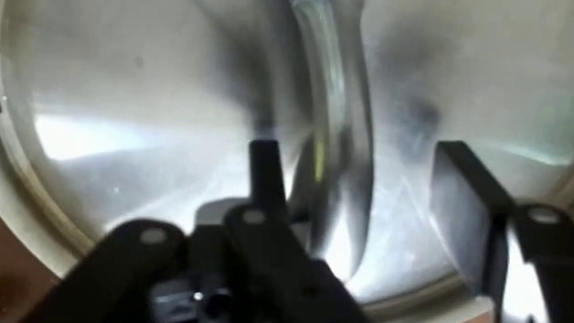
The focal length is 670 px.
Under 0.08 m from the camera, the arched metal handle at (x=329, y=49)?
No.
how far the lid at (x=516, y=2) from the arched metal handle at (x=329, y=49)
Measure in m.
Between the lid at (x=516, y=2) and the arched metal handle at (x=329, y=49), the distance is 0.054 m.
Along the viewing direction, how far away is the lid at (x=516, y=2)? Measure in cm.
The z-distance from the camera to the lid at (x=516, y=2) is 16.8 cm.
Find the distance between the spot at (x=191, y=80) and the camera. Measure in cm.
Along the camera's viewing axis, the spot at (x=191, y=80) is 17.3 cm out.
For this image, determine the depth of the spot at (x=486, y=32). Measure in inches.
Relative to the camera, the spot at (x=486, y=32) sits at a depth of 6.7 in.
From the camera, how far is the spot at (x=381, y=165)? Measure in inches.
The z-distance from the camera to the spot at (x=381, y=165) is 7.5 in.
